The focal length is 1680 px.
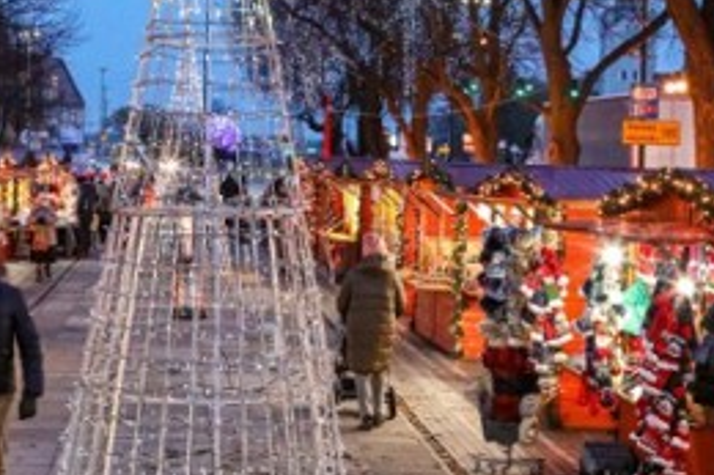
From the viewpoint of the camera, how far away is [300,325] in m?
9.89

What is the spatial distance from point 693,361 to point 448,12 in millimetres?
29049

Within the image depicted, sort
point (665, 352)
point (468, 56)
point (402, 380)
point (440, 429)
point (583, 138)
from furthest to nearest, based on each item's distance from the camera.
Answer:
point (583, 138), point (468, 56), point (402, 380), point (440, 429), point (665, 352)

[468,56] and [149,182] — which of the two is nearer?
[149,182]

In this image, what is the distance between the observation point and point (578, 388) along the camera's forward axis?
55.2 ft

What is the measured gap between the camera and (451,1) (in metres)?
40.4

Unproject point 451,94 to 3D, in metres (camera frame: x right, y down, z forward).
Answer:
(2.32, -3.52, 41.48)

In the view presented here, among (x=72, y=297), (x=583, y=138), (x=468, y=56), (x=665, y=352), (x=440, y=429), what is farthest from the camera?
(x=583, y=138)

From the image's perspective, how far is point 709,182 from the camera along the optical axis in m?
12.4

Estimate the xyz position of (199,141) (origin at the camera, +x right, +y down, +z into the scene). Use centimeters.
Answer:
(-98, -60, 1042)

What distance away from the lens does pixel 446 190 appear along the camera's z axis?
22.0 meters

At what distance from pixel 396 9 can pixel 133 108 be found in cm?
3568

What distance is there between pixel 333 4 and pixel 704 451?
38.2 metres

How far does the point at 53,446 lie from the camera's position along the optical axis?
1448cm

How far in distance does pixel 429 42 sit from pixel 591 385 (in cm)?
2920

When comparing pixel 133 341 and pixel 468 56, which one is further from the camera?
pixel 468 56

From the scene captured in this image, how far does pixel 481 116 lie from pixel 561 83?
8.76 m

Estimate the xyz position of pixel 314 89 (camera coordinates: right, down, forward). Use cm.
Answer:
(-138, -482, 5455)

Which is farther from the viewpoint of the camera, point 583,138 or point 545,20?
point 583,138

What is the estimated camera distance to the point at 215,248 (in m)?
9.59

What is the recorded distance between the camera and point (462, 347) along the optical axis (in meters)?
22.3

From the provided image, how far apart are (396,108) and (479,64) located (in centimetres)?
1038

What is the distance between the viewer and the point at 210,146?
967 centimetres
